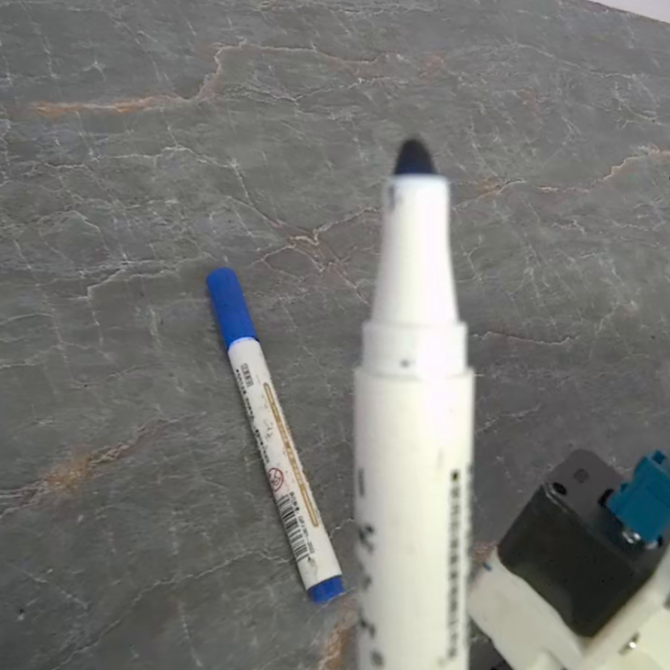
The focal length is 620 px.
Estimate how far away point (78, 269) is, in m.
0.255
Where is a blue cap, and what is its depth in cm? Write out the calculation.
Location: (224, 283)
Edges: (217, 268), (240, 338)
Size in pixels = √((240 - 217)² + (338 - 268)²) = 74 px
Physical size ≈ 3.2 cm
Depth = focal length × physical size / size in pixels = 620 × 3.2 / 74 = 26.8 cm
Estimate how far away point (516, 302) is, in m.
0.333
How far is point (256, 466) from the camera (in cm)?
24.7
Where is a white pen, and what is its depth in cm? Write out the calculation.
Location: (413, 375)
Edges: (359, 559), (468, 562)
Size in pixels = √((468 - 359)² + (562 - 559)²) = 109 px
Physical size ≈ 1.1 cm
Depth = focal length × physical size / size in pixels = 620 × 1.1 / 109 = 6.3 cm
